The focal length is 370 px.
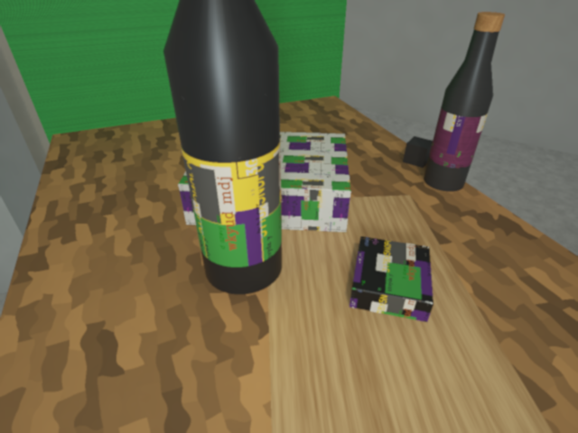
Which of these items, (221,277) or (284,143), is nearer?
(221,277)

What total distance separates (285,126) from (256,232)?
450 mm

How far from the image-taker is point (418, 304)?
1.146 ft

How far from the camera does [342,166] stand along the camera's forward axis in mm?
484

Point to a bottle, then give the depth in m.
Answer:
(464, 109), 0.482 m

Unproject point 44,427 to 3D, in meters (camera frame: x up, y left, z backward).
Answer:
(-0.161, 0.187, -0.284)

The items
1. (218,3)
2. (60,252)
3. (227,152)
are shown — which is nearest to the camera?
(218,3)

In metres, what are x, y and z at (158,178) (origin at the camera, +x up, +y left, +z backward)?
(0.061, 0.206, -0.587)

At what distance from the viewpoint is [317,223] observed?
46.9 cm

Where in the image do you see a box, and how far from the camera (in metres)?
(393, 279), 0.369 metres

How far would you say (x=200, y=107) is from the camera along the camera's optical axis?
0.274m

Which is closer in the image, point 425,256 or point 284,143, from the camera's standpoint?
point 425,256

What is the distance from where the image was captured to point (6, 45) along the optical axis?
6.542ft

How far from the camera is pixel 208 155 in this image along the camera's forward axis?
0.296m

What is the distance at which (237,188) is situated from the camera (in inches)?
12.34

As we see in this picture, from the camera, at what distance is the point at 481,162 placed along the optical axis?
2590 millimetres

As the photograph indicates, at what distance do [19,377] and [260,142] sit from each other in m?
0.286

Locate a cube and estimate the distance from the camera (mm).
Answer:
(417,152), 603 mm

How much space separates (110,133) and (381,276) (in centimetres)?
60.6

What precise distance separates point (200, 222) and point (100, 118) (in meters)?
0.524
